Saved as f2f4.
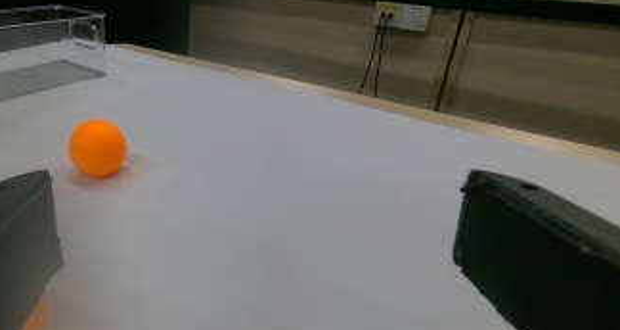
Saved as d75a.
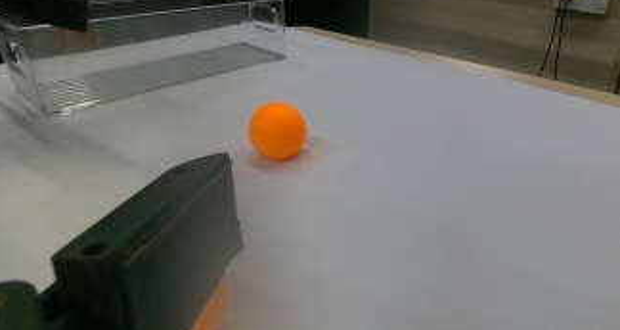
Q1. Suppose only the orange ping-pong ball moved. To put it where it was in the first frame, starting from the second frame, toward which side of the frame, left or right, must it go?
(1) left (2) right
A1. (1) left

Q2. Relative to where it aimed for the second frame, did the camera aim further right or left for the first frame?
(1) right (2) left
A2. (1) right

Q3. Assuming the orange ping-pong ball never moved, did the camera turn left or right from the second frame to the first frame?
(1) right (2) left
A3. (1) right

